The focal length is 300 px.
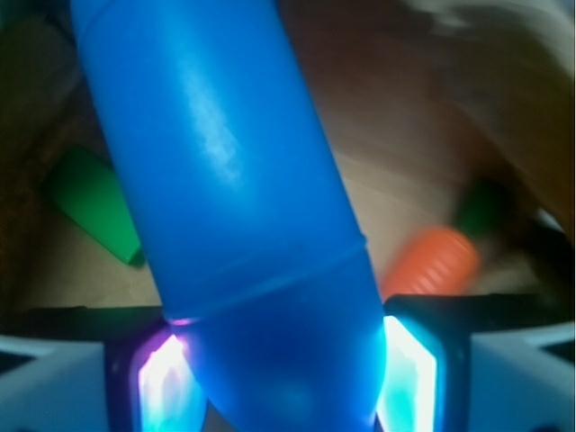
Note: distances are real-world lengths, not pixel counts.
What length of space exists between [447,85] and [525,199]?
0.235 feet

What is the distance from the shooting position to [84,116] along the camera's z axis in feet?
0.491

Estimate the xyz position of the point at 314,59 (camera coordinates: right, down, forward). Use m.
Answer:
(0.018, -0.069, 0.126)

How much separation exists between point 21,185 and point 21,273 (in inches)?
1.72

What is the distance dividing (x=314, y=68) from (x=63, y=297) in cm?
16.1

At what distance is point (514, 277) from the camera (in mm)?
134

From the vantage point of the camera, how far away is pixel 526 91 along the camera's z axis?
0.088 meters

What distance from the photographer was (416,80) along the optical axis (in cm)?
11.6

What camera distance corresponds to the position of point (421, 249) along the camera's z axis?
0.130m

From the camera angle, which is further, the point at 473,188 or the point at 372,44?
the point at 473,188

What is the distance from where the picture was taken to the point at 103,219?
13.1cm

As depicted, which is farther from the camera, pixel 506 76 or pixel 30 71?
pixel 30 71

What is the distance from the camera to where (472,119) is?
116 millimetres

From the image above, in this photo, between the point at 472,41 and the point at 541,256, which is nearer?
the point at 472,41

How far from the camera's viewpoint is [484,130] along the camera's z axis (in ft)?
0.376

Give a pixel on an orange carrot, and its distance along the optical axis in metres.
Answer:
(432, 261), 0.126 metres

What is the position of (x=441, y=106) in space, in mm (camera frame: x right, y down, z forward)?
(71, -48, 122)

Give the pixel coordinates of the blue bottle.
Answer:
(235,199)

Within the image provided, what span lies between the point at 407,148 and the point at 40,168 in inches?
7.25
